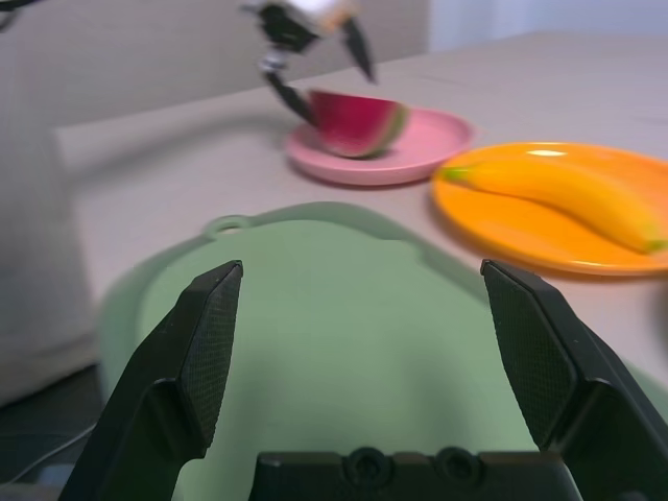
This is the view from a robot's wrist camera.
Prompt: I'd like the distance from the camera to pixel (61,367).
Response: 108.8 centimeters

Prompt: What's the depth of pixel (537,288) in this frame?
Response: 10.0 centimeters

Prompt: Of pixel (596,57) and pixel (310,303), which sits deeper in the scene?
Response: Pixel (596,57)

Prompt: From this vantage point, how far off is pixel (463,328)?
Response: 21.5 centimeters

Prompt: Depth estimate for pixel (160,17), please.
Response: 82.7 centimeters

